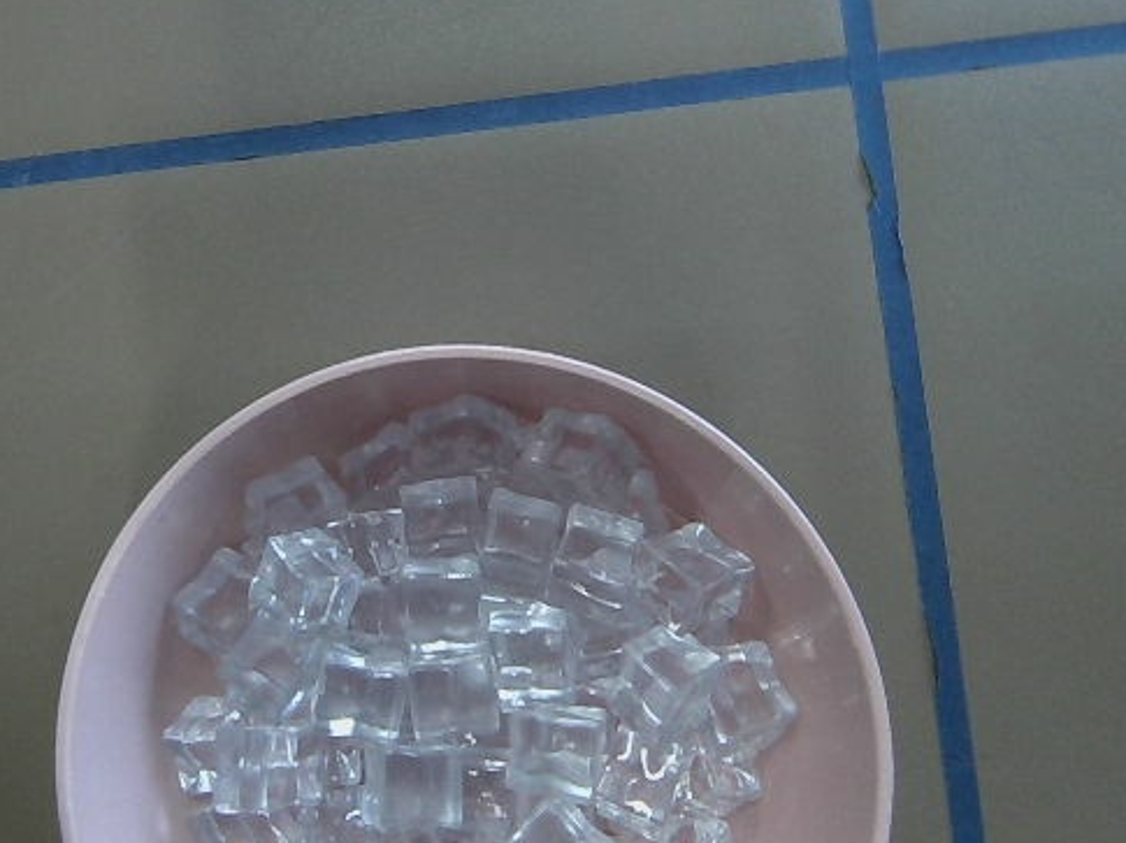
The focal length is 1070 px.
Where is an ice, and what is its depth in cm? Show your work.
Pixel: (212, 614)
Opposite edges: (188, 640), (250, 560)
Apparent size = √((250 − 188)² + (640 − 560)²) = 101 px
True size ≈ 3.0 cm
Depth = focal length × true size ÷ apparent size = 1070 × 3.0 ÷ 101 = 31.8 cm
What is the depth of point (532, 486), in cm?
30.8
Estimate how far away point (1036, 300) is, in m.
0.352
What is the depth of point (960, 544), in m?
0.349
